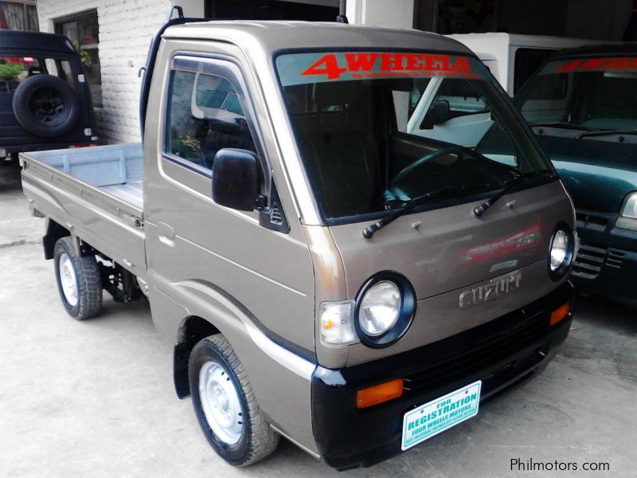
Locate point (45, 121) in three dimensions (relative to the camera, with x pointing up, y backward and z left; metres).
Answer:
(1.55, -8.21, 3.59)

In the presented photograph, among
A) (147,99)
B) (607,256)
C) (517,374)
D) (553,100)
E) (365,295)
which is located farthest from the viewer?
(553,100)

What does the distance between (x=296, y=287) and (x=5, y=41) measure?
795 centimetres

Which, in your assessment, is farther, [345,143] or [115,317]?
[115,317]

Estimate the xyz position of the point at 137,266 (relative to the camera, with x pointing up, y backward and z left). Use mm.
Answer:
(-151, -3428, 996)

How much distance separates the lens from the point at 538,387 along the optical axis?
3.53m

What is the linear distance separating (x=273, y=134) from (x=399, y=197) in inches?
24.0

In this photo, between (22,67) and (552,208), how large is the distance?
820 centimetres

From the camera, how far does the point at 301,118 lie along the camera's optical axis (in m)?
2.47

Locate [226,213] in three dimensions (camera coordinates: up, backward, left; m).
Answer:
(0.11, -2.57, 0.38)

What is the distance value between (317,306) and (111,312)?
9.83 ft

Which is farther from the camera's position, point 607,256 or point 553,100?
point 553,100

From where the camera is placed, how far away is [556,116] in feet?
16.3

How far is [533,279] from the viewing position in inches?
107

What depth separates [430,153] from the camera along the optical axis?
119 inches

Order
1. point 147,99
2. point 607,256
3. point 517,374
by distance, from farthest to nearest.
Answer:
point 607,256, point 147,99, point 517,374

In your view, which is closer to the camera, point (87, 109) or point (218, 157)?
point (218, 157)

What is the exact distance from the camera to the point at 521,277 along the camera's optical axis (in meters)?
2.66

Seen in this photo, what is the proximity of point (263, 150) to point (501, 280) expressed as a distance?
1106 mm

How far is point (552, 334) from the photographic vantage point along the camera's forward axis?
2.84m

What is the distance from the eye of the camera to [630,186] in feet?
12.7

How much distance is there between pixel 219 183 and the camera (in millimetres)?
2314

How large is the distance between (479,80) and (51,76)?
659 centimetres
